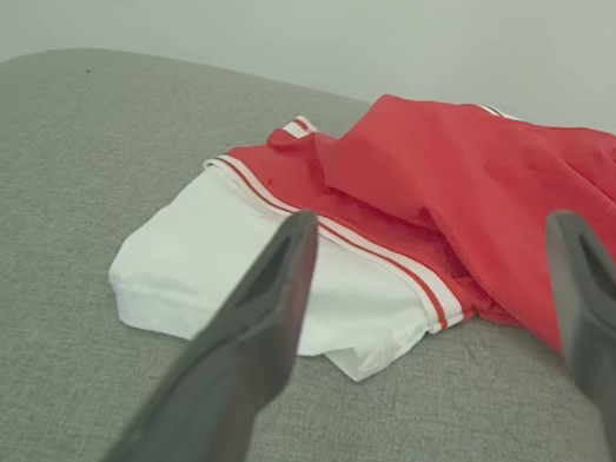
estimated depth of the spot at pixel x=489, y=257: 263 millimetres
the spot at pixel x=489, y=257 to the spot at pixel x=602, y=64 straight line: 434 millimetres
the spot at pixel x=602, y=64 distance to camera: 573 millimetres
